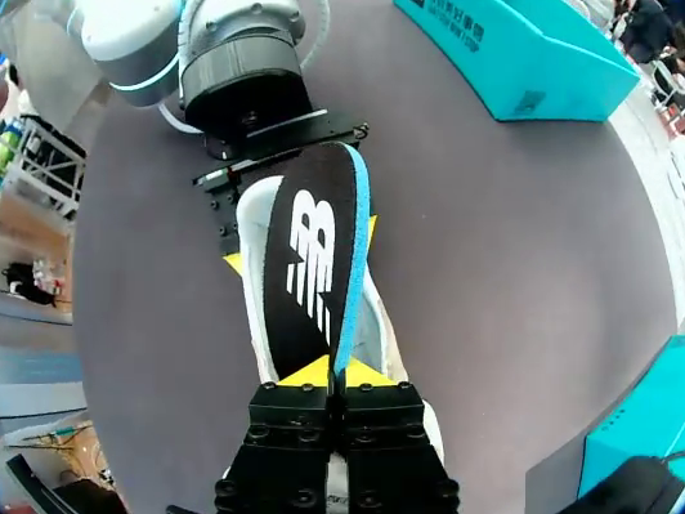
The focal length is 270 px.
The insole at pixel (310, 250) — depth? I'd say 4.2 inches.
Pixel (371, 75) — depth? I'd say 11.6 inches.
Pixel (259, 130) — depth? I'd say 6.4 inches.
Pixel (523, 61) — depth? I'd say 6.9 inches.
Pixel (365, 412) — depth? I'd say 2.8 inches.
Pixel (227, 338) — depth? I'd say 9.1 inches.
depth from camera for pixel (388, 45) About 12.3 inches from the camera.
